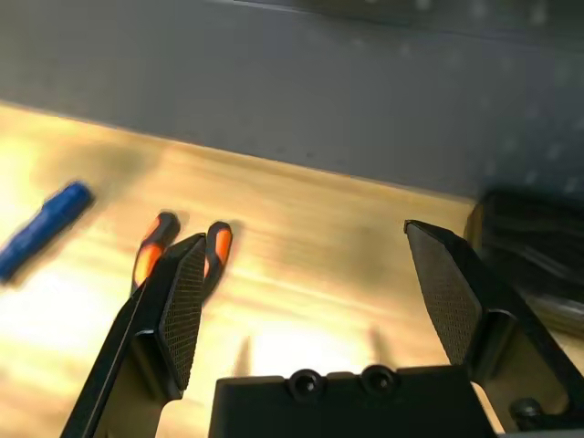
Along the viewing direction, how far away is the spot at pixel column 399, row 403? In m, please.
I'd estimate 0.060 m.

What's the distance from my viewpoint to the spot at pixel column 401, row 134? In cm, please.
About 26.6 cm.

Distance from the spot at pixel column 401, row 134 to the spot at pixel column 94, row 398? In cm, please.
They're about 25.2 cm apart.

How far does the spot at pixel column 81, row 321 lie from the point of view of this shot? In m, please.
Somewhere near 0.238 m.

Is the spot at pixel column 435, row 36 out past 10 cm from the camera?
Yes.

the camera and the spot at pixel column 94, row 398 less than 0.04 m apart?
No.

